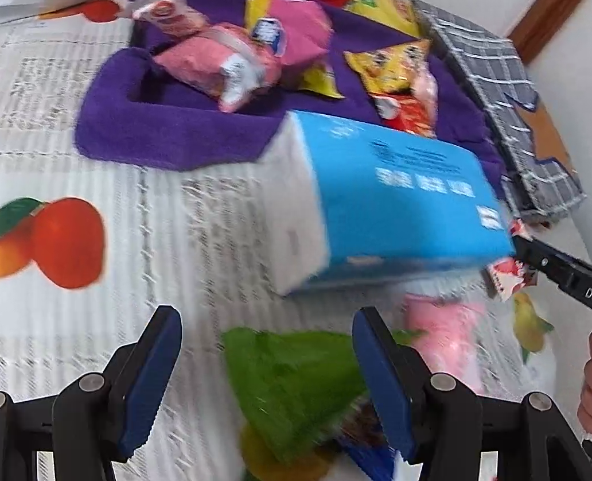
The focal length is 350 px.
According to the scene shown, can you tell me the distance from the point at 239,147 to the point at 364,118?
0.136 metres

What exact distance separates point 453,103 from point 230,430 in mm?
360

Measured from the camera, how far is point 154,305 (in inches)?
6.29

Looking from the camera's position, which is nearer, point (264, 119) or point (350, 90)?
point (264, 119)

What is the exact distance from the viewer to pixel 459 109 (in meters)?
0.327

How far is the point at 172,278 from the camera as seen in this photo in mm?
169

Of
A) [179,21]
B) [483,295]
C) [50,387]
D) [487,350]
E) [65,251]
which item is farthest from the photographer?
[483,295]

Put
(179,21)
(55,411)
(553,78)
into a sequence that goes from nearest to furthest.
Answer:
(55,411)
(179,21)
(553,78)

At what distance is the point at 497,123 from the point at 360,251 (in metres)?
0.295

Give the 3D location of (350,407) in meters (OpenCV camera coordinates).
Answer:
(0.023, 0.068, 0.132)

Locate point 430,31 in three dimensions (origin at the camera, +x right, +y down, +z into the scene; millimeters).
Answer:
(180, -265, 374)

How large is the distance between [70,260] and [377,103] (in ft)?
0.917

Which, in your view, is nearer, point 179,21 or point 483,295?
point 179,21

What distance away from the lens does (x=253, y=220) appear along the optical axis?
0.666ft

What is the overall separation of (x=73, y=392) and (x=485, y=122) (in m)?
0.423

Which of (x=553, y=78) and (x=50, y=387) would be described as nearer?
(x=50, y=387)

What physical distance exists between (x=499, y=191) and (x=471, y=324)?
0.657ft

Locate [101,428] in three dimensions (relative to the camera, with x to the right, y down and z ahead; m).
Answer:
(-0.041, 0.042, 0.061)

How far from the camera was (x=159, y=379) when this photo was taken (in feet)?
0.286

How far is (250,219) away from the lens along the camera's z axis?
0.203m

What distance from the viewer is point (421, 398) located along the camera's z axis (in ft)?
0.242

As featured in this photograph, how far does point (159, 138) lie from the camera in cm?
17.5

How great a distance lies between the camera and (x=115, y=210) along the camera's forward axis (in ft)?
0.561
